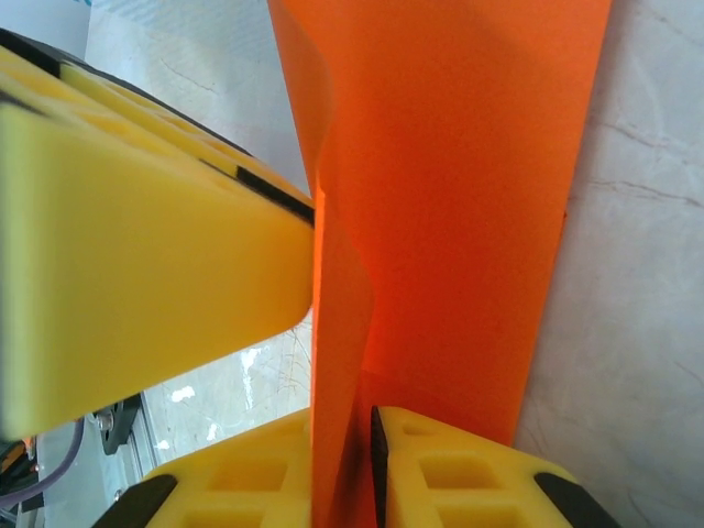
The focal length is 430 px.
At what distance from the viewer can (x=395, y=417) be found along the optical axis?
8.2cm

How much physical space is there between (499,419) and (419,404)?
1.7cm

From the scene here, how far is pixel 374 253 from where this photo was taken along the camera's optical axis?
0.096 m

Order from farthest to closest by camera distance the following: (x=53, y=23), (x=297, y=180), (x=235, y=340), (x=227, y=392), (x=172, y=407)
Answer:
(x=53, y=23) → (x=172, y=407) → (x=227, y=392) → (x=297, y=180) → (x=235, y=340)

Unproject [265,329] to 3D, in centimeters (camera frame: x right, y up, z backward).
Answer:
(-1.2, -0.9, -6.2)

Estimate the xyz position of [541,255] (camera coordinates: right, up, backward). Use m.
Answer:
(0.034, 0.002, -0.074)

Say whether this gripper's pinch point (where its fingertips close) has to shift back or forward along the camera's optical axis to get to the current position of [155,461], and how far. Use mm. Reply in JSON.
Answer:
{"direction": "forward", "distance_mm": 148}

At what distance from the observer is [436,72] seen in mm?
87

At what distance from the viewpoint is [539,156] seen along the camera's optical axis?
74mm

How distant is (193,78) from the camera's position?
20.1 centimetres

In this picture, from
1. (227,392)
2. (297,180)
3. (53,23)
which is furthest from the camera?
(53,23)

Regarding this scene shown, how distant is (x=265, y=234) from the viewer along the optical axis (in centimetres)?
5.8

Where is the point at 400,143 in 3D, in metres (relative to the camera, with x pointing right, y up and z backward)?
(0.012, 0.026, -0.092)

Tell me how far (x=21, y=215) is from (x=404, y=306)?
6.8cm

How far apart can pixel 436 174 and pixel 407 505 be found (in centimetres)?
5.9

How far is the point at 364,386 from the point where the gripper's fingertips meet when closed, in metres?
0.009

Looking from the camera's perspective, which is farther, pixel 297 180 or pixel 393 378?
pixel 297 180

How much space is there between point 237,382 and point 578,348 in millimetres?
127

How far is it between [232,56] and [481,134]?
127mm

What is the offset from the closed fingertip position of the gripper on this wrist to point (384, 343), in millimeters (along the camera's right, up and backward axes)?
(7, 18, -2)

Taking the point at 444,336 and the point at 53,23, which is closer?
the point at 444,336

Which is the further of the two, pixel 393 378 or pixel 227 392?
pixel 227 392

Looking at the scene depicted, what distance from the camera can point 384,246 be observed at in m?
0.095

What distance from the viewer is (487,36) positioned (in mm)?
78

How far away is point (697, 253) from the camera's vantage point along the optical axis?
59 millimetres

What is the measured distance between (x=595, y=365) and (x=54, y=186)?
3.03 inches

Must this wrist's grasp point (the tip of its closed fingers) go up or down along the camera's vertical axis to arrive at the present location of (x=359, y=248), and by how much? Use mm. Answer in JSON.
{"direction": "up", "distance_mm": 39}
